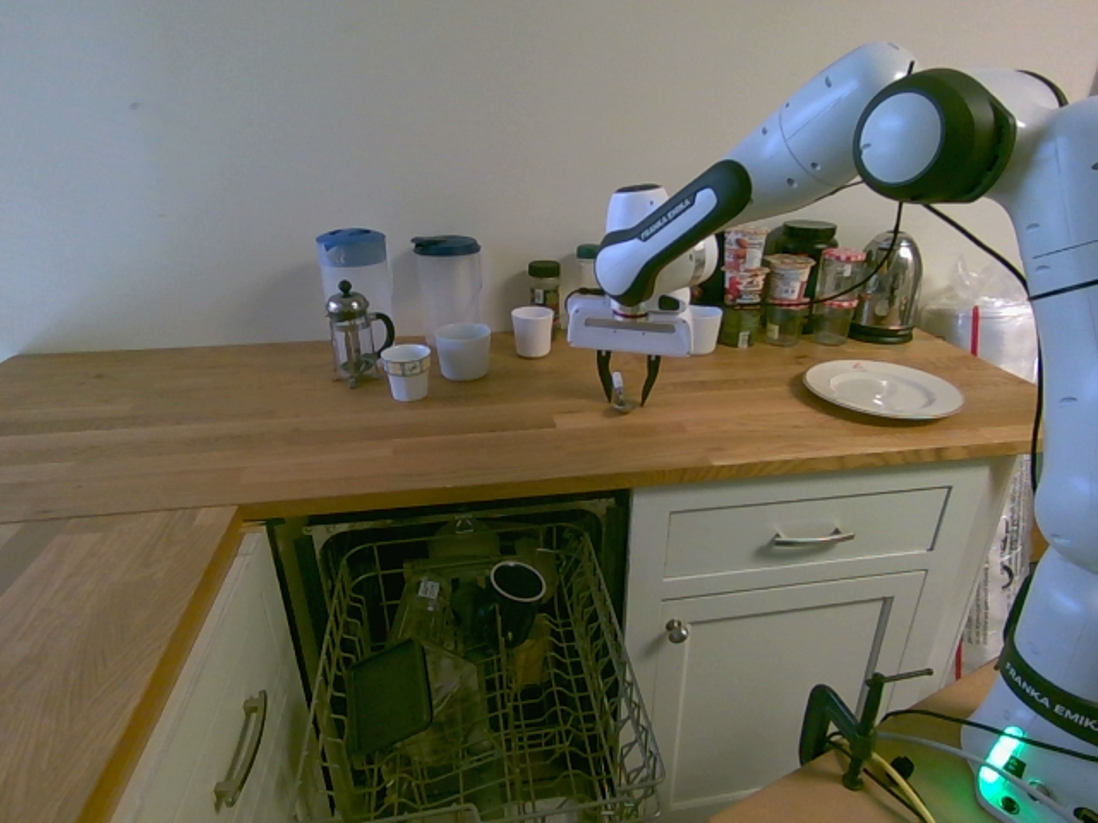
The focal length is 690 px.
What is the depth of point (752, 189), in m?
0.737
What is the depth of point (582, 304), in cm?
106.8
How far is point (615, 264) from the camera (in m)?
0.873
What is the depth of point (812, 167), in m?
0.699
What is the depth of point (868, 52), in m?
0.638
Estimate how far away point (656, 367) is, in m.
1.093
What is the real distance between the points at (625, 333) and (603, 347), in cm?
4.4
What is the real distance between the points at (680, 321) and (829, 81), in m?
0.417
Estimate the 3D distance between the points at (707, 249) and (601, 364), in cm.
27.5
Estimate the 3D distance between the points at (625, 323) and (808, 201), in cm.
36.9
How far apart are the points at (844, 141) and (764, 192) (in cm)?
9.4
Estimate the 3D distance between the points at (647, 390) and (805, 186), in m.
0.457
